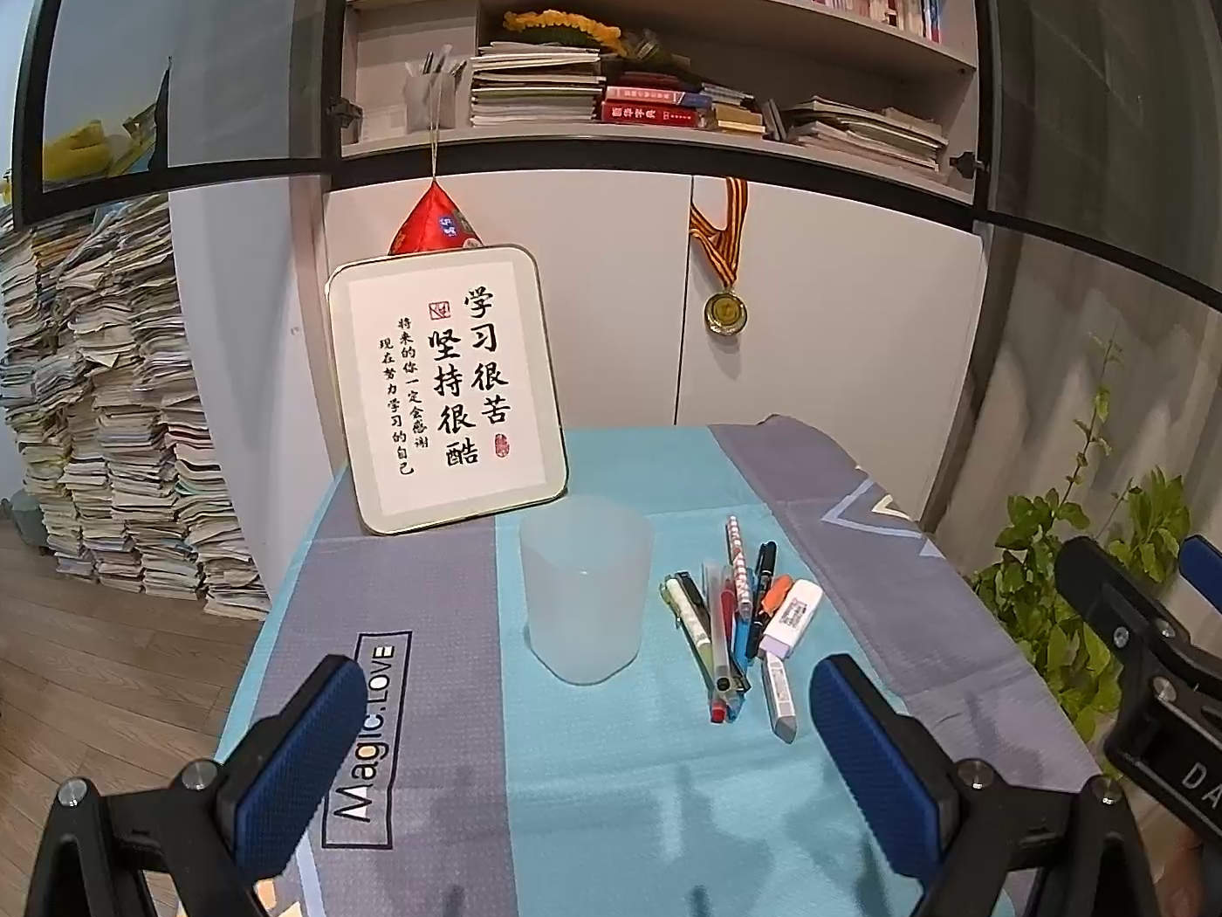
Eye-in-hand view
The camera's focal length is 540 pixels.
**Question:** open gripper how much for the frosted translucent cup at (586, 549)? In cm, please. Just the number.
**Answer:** 6.9

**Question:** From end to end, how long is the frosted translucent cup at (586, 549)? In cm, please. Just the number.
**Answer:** 11.5

